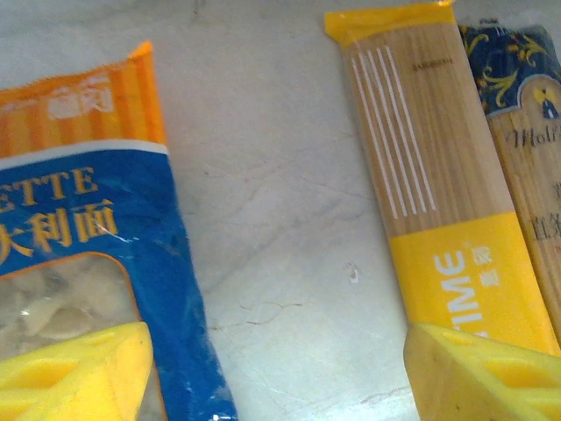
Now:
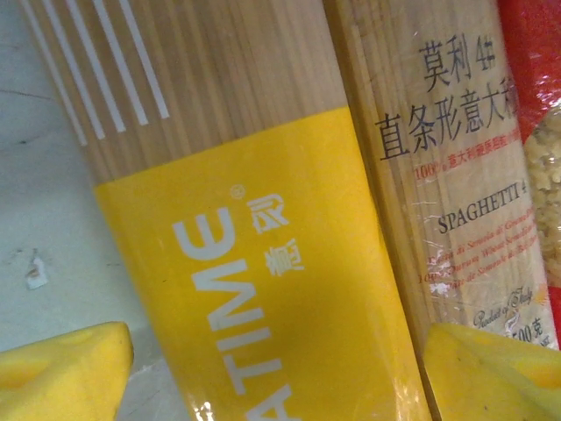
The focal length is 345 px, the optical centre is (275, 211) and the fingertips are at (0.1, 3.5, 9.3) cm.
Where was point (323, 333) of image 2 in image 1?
[510, 320]
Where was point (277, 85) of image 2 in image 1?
[483, 200]
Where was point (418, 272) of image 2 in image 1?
[556, 292]
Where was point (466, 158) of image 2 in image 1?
out of view
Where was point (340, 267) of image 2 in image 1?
[518, 287]
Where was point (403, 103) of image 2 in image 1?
[545, 212]
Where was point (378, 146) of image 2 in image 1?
[531, 234]
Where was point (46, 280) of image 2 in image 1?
[358, 280]
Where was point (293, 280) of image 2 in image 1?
[494, 289]
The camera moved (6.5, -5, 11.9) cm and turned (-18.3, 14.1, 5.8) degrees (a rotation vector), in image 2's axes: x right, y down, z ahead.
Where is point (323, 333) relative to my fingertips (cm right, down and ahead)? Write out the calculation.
Match in image 1: (510, 320)
Lens distortion: small
With the camera's turn undone = (510, 320) rotated by (18.3, -14.1, -5.8) degrees = (399, 184)
Shift in y = 184 - 333 = -149 px
Pixels from centre = 184 - 211 = -27 px
Depth = (focal length * move down - pixels from centre * move ahead) / shift = (345 * (-5) - (-27) * 11.9) / (-149) = (-1725 - (-321.3)) / (-149) = -1403.7 / (-149) = 9.4 cm
Right of the camera = (x - centre x) * depth / focal length = (323 - 275) * 9.4 / 345 = 1.3 cm
Down from the camera = (y - centre y) * depth / focal length = (333 - 211) * 9.4 / 345 = 3.3 cm
From the fingertips = (right, down, depth) - fingertips = (1.3, 3.3, 9.4) - (0.1, 3.5, 9.3) = (1.2, -0.2, 0.1) cm
Would closing now pinch that exact spot? yes
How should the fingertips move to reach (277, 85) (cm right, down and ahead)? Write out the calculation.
Match in image 1: (483, 200)
Lens distortion: small
With the camera's turn undone = (483, 200) rotated by (18.3, -14.1, -5.8) degrees = (382, 75)
Shift in x = 382 - 277 = 105 px
Pixels from centre = 382 - 275 = 107 px
Depth = (focal length * move right - pixels from centre * move ahead) / shift = (345 * 6.5 - 107 * 11.9) / 105 = (2242.5 - 1273.3) / 105 = 969.2 / 105 = 9.2 cm
Right of the camera = (x - centre x) * depth / focal length = (277 - 275) * 9.2 / 345 = 0.1 cm
Down from the camera = (y - centre y) * depth / focal length = (85 - 211) * 9.2 / 345 = -3.4 cm
From the fingertips = (right, down, depth) - fingertips = (0.1, -3.4, 9.2) - (0.1, 3.5, 9.3) = (0.0, -6.9, -0.1) cm
Would closing now pinch that exact spot? no
